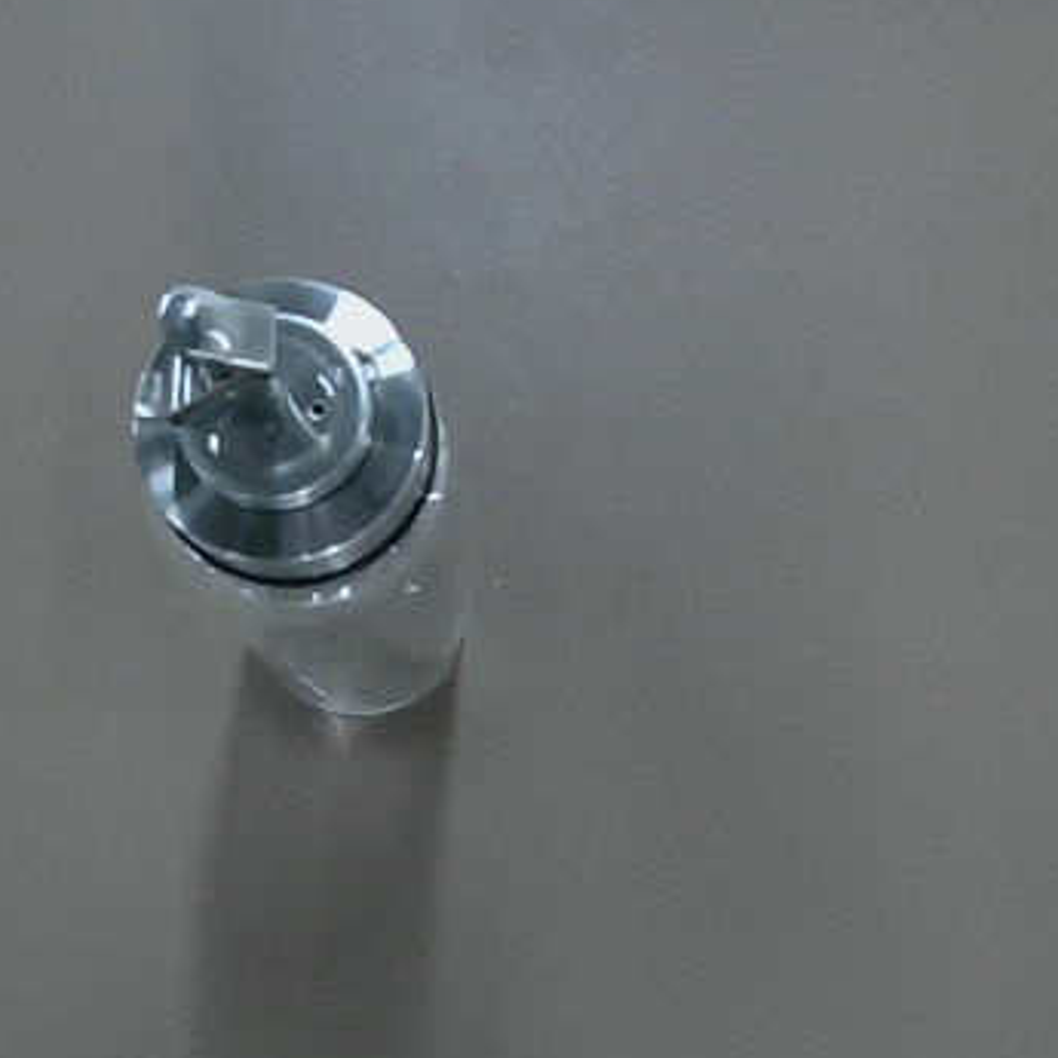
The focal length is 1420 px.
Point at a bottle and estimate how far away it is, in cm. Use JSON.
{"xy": [286, 424], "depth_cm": 23.1}
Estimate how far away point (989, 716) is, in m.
0.380
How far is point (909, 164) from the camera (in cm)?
41.5
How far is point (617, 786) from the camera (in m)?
0.383
